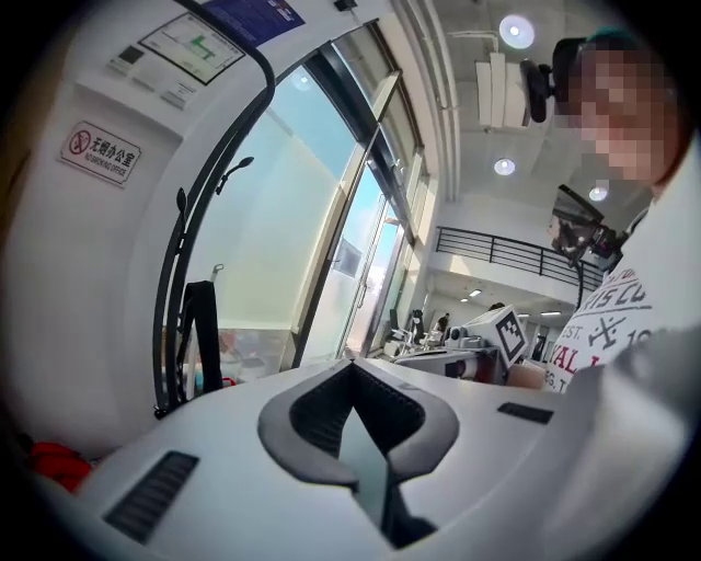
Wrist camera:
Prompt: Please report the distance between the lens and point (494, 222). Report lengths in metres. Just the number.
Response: 3.64

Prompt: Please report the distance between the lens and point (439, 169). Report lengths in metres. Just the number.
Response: 3.34

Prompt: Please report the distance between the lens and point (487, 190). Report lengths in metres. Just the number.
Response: 3.63

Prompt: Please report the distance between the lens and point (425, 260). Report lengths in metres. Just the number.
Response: 3.60

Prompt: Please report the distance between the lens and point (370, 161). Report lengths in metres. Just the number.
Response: 1.50

